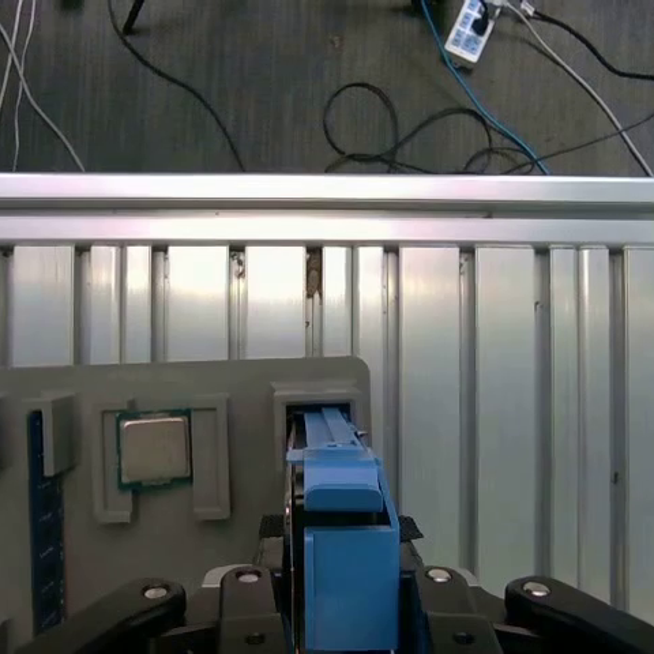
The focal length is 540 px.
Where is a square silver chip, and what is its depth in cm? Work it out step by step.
Pixel: (153, 439)
Edges: (118, 450), (188, 448)
Size in the image = √((188 − 118)² + (450 − 448)²) = 70 px
Real size ≈ 3.3 cm
Distance from the camera = focal length × real size ÷ size in the image = 540 × 3.3 ÷ 70 = 25.5 cm
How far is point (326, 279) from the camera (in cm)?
28.2
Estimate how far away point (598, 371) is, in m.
0.28
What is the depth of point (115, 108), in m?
1.12
